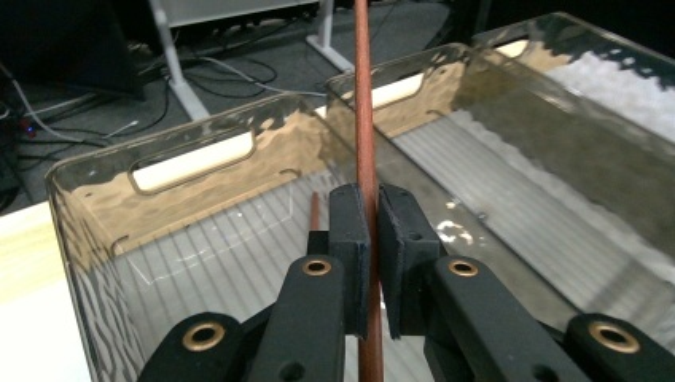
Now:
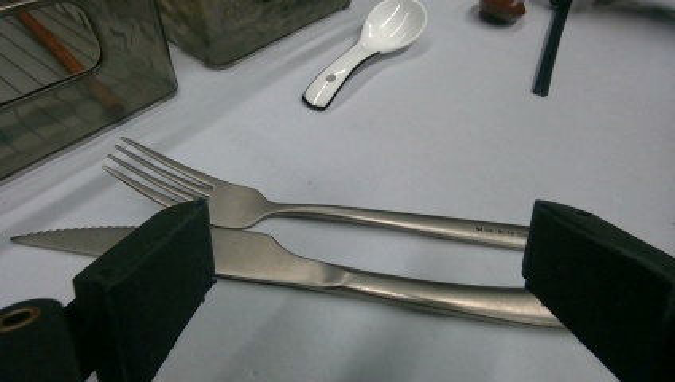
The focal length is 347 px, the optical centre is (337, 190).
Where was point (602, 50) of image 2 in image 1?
out of view
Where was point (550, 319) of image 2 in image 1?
out of view
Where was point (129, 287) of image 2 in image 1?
on the gripper
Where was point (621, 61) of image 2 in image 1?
out of view
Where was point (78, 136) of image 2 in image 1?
out of view
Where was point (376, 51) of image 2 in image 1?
out of view
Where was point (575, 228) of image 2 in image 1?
on the gripper
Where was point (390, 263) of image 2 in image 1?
out of view
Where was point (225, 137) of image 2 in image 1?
out of view
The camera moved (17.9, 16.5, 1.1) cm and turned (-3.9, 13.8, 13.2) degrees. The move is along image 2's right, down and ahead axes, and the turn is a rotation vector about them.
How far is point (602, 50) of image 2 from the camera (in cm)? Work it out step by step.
Match in image 1: out of view, so can't triangulate
Depth ≈ 30.3 cm
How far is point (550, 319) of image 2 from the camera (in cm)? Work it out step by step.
Match in image 1: out of view, so can't triangulate
Depth ≈ 13.6 cm
